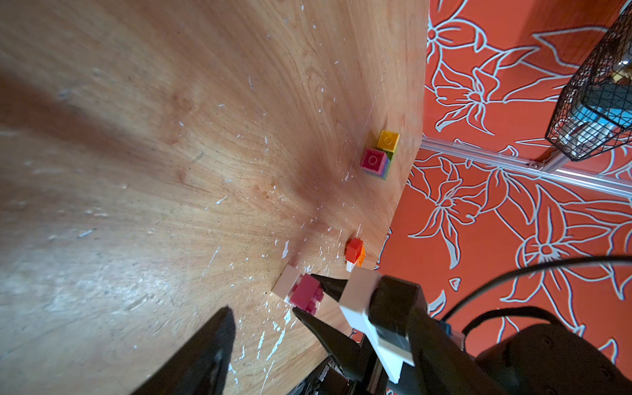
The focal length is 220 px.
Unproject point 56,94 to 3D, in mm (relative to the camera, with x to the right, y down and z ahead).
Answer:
(-91, -34, 80)

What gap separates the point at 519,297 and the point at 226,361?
0.925m

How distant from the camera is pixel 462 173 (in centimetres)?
83.8

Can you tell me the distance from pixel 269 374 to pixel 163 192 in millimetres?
296

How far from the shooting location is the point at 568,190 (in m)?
0.702

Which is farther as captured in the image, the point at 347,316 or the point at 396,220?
the point at 396,220

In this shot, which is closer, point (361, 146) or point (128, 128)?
point (128, 128)

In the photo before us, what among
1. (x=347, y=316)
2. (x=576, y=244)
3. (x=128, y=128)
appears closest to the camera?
(x=128, y=128)

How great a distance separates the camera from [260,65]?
146 mm

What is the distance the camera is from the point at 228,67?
128 millimetres

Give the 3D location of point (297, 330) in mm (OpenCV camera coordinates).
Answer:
(-27, 188, 346)

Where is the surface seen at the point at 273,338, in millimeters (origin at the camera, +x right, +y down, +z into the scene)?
(-53, 163, 284)

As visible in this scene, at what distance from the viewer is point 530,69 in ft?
1.561

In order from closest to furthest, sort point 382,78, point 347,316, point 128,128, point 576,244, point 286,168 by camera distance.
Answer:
1. point 128,128
2. point 347,316
3. point 286,168
4. point 382,78
5. point 576,244

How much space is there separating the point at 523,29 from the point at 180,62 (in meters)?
0.607

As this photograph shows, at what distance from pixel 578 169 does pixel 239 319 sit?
1.011 metres

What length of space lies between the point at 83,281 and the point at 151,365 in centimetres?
7.8

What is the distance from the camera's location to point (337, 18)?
0.196 meters

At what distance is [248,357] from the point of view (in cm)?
24.9

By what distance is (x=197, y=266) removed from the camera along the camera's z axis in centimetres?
15.4

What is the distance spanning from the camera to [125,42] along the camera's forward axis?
0.090 meters

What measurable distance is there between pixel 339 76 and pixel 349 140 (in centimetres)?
8.4

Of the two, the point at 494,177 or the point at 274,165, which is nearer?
the point at 274,165
